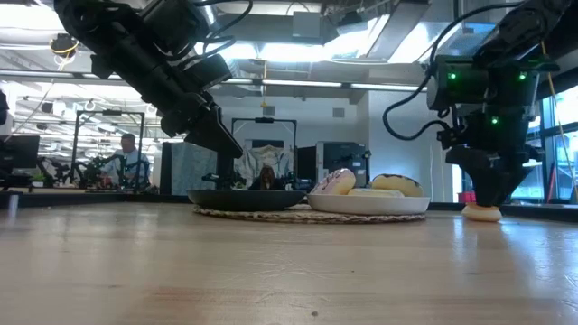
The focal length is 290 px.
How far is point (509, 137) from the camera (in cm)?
39.5
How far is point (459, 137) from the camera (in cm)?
44.6
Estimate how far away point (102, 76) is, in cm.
38.7
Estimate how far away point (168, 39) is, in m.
0.38
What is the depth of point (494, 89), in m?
0.40
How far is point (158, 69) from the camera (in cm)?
37.5
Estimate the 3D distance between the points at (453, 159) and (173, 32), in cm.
40.1
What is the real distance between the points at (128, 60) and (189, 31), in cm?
8.6
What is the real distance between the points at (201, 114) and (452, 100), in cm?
34.3
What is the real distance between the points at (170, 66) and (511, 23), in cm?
44.3
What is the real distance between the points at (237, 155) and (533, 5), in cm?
43.7
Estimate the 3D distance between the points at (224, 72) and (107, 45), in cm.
16.0
